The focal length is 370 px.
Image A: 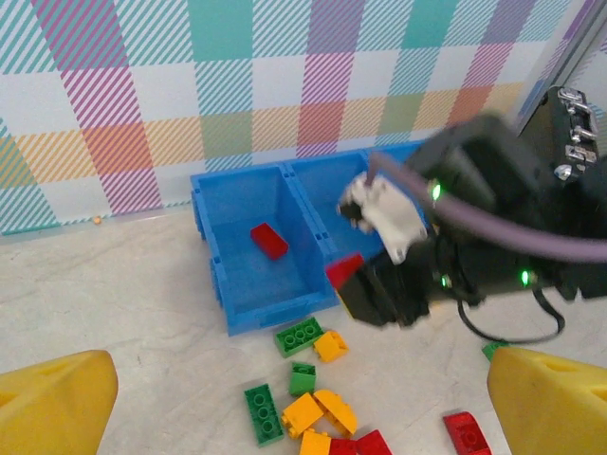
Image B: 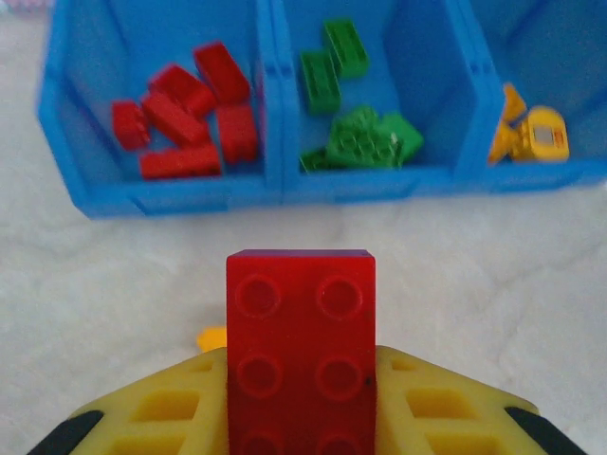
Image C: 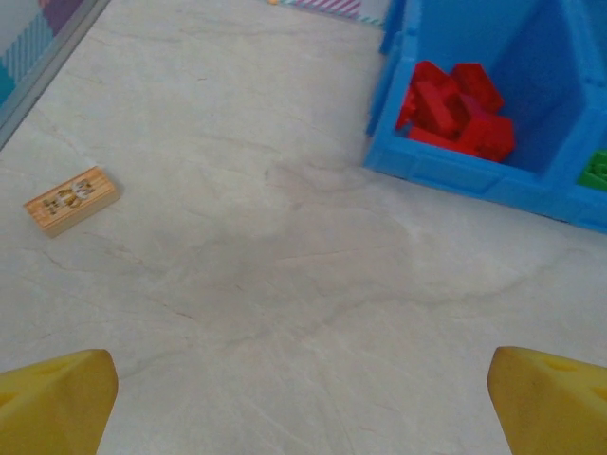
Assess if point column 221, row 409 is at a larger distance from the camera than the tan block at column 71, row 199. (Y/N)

N.

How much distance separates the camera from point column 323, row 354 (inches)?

10.6

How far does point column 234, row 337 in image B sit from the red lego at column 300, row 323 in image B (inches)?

0.5

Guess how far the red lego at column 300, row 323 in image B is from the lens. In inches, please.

2.9

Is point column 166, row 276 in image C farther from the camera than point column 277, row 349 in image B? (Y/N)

Y.

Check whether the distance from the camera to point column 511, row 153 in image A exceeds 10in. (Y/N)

N.

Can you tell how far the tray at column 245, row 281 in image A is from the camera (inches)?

23.2

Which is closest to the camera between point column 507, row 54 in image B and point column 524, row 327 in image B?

point column 524, row 327 in image B

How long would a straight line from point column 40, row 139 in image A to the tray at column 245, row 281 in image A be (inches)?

14.4

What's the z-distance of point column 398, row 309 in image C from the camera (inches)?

11.5

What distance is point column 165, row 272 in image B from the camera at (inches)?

12.2

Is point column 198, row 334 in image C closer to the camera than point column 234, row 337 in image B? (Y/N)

N.

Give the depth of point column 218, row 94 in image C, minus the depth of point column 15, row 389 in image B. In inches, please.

4.3

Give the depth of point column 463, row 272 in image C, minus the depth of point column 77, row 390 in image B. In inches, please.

1.8

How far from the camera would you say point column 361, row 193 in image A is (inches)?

12.6

